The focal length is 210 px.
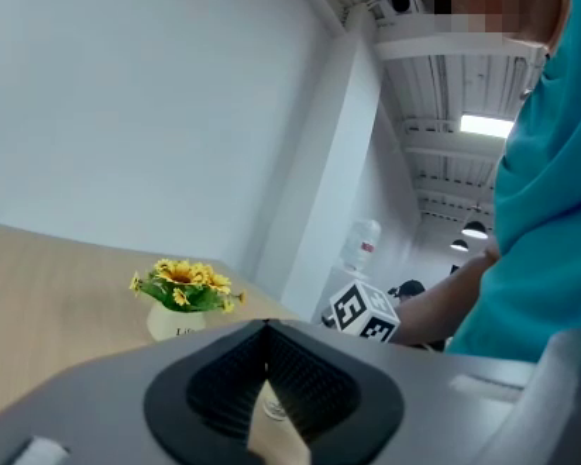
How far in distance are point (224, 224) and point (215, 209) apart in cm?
10.6

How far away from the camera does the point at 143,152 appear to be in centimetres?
65.9

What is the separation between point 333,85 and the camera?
1.219m

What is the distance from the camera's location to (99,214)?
59.6cm

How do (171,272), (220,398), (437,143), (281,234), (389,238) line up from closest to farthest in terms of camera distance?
(220,398)
(171,272)
(281,234)
(437,143)
(389,238)

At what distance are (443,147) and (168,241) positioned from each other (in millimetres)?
3384

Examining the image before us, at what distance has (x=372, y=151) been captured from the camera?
2.264 m

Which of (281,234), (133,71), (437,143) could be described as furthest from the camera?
(437,143)

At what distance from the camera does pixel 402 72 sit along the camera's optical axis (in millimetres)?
1809

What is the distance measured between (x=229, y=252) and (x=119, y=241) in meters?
0.566

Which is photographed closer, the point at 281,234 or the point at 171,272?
the point at 171,272

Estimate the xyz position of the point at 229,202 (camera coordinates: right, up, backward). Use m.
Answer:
(-0.308, 0.154, -1.034)

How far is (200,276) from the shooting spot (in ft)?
1.259

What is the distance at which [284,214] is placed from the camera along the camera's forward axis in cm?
128.6

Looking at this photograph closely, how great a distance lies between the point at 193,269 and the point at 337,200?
3.748ft

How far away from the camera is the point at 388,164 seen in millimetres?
2722

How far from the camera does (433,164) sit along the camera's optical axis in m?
3.563

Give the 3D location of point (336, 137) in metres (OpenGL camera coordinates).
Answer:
(0.283, 0.559, -1.197)

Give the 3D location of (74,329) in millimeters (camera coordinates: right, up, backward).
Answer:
(-383, -187, -251)

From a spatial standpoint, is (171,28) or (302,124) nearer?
(171,28)

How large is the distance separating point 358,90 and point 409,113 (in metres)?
1.725

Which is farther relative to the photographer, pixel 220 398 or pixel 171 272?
pixel 171 272

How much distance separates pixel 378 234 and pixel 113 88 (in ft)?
6.396
